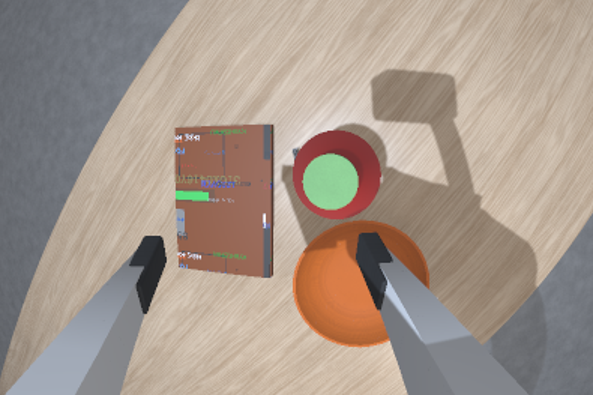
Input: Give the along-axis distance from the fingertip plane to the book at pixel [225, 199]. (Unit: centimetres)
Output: Still 24.1 centimetres.
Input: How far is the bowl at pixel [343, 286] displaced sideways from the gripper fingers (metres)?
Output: Estimate: 0.094 metres to the right.
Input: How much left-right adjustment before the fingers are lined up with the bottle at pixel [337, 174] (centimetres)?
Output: Around 4.1 centimetres to the right.
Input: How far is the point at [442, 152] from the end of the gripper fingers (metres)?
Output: Estimated at 0.283 metres.
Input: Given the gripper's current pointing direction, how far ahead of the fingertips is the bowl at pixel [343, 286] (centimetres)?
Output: 18.5 centimetres forward.
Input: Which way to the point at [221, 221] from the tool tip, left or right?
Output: Should be left.
